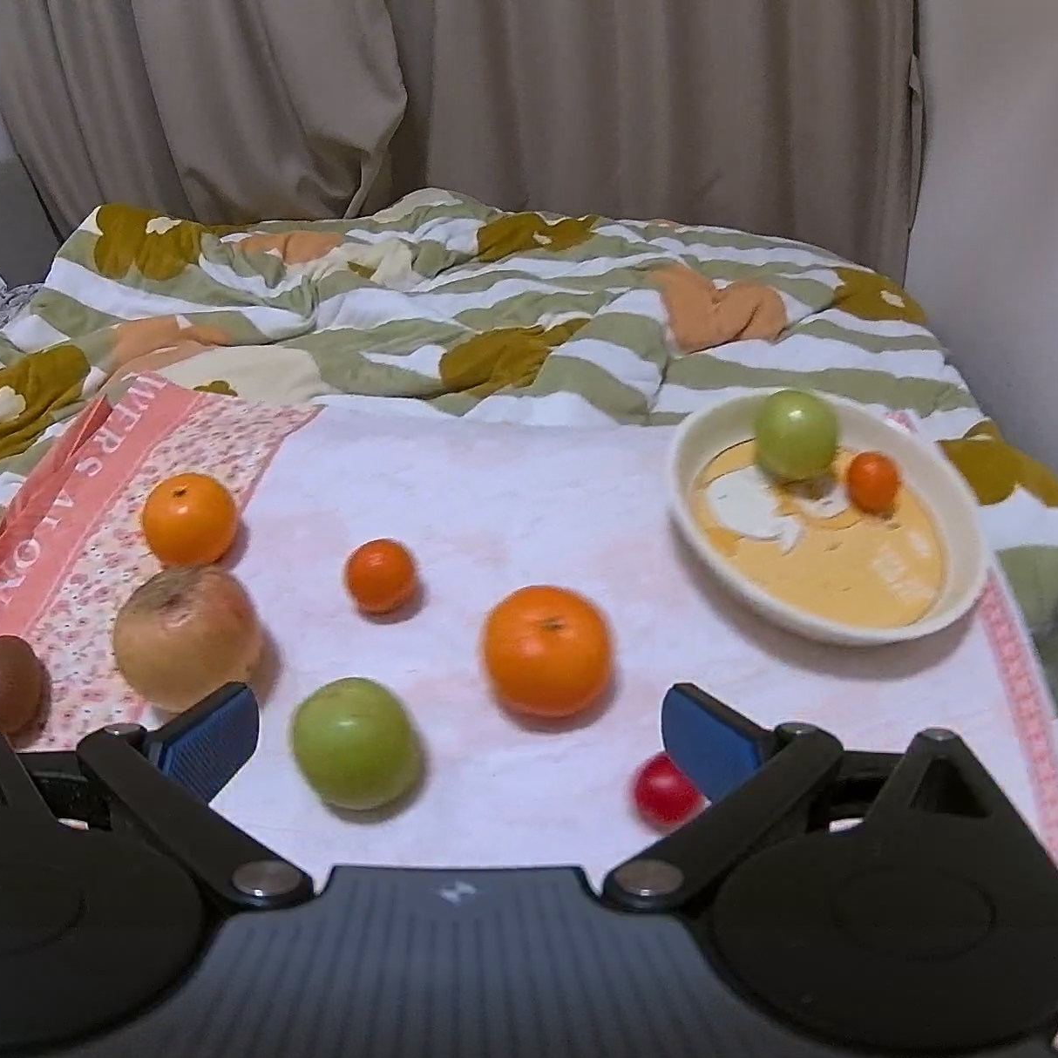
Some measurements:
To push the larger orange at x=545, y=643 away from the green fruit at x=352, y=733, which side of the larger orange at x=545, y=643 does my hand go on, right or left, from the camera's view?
left
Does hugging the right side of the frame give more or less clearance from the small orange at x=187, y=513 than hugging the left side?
more
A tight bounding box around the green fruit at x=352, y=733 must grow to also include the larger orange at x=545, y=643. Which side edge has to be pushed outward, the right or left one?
right
